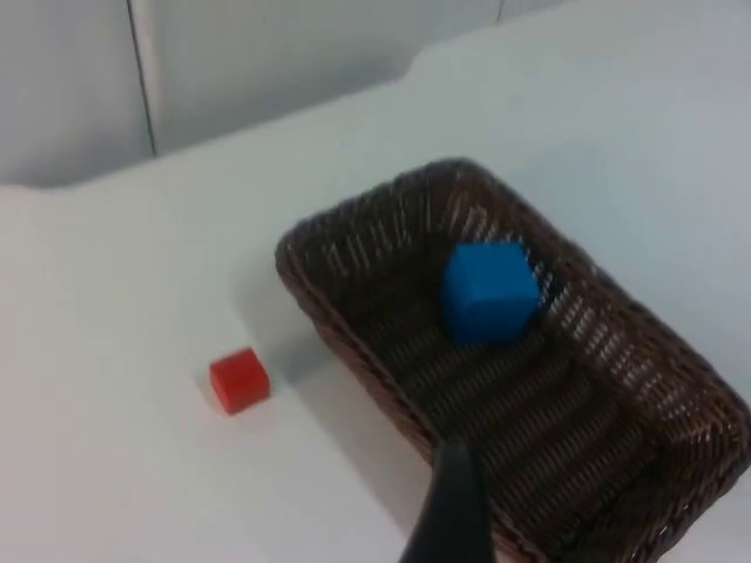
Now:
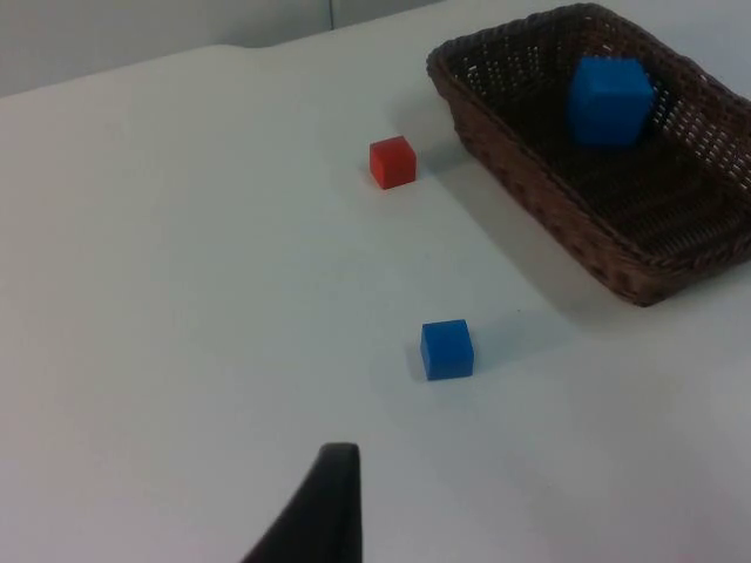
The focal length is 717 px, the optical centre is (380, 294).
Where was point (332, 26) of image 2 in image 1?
[153, 150]
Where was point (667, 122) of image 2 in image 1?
[551, 309]
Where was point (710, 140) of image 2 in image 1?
[601, 340]
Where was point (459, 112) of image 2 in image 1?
[318, 322]
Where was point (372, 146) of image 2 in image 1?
[212, 366]
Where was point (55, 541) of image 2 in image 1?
out of view
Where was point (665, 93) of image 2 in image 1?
[549, 276]
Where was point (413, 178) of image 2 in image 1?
[267, 395]
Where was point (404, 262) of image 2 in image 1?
[258, 533]
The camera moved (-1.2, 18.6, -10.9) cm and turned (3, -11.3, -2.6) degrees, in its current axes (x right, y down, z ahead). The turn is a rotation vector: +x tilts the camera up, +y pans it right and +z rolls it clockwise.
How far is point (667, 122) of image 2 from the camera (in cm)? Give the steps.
In image 1: (551, 309)
Lens distortion: small
Corrected for the turn = (551, 309) rotated by (-3, 11.3, 2.6) degrees = (709, 361)
Shift in y = 361 - 122 = 239 px
Pixels from centre = 361 - 294 = 67 px
Depth = (focal length * move down - pixels from centre * move ahead) / shift = (717 * 18.6 - 67 * (-10.9)) / 239 = (13336.2 - (-730.3)) / 239 = 14066.5 / 239 = 58.9 cm
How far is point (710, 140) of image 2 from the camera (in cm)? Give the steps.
In image 1: (601, 340)
Lens distortion: small
Corrected for the turn = (601, 340) rotated by (-3, 11.3, 2.6) degrees = (766, 398)
Shift in y = 398 - 140 = 258 px
Pixels from centre = 398 - 294 = 104 px
Depth = (focal length * move down - pixels from centre * move ahead) / shift = (717 * 18.6 - 104 * (-10.9)) / 258 = (13336.2 - (-1133.6)) / 258 = 14469.8 / 258 = 56.1 cm
